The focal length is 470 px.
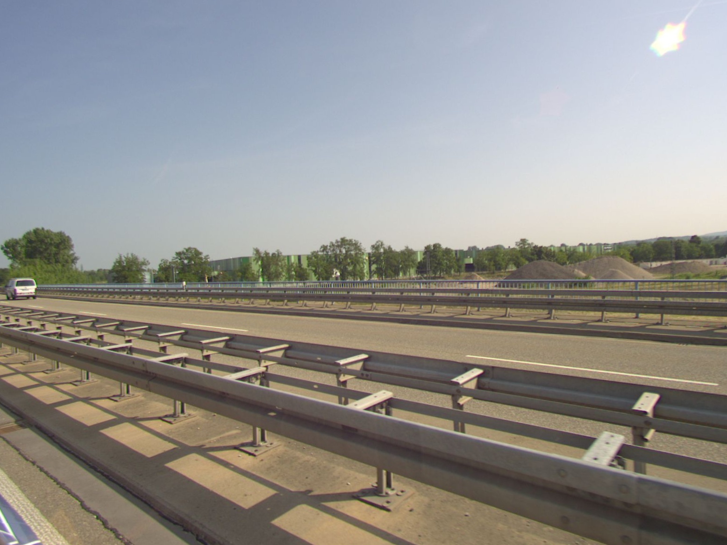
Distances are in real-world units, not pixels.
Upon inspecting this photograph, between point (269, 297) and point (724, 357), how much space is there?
16907 millimetres

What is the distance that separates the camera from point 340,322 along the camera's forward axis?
15899 millimetres

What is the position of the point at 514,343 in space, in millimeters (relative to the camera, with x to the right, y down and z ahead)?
(3405, 1579, 10560)

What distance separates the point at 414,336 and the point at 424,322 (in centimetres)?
274

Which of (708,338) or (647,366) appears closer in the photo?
(647,366)

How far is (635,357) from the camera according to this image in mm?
8573

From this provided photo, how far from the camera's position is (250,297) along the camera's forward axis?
22.3m

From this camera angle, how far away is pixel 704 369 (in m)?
7.52

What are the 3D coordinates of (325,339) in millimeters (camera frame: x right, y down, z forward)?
(-991, 1686, 12131)

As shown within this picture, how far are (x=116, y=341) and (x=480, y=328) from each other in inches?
398

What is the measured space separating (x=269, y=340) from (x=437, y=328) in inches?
193

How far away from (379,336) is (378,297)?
4801mm

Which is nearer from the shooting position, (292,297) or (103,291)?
(292,297)

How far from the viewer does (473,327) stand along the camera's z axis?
1371 centimetres

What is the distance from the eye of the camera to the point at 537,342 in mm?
10620

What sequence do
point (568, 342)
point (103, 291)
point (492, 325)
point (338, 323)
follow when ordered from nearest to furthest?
point (568, 342) < point (492, 325) < point (338, 323) < point (103, 291)

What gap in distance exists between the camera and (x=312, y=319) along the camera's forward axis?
17.2 m

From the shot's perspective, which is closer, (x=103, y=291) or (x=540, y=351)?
(x=540, y=351)

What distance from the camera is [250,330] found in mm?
14294

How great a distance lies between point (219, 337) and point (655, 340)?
10801 millimetres

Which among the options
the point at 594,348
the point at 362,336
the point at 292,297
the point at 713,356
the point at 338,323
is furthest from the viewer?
the point at 292,297

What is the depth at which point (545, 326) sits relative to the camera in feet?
40.6

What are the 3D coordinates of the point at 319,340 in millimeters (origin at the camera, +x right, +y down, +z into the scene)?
(-1104, 1675, 11757)
